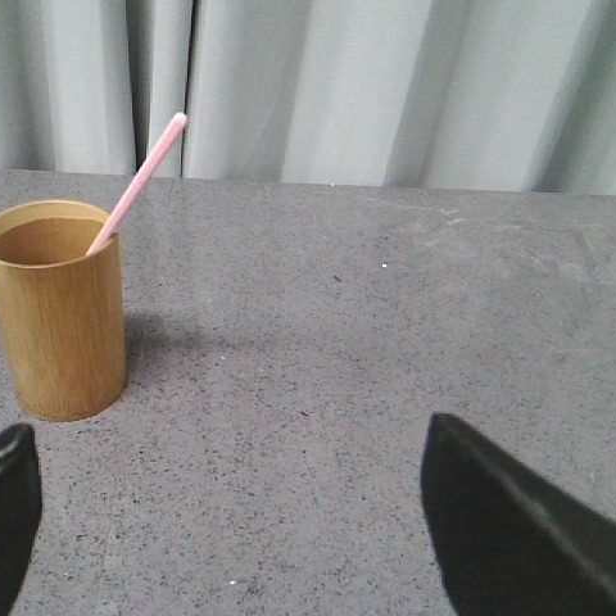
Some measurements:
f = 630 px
I need to know whether the bamboo holder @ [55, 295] is less than 60 cm from the hand's fingertips. Yes or no? -> Yes.
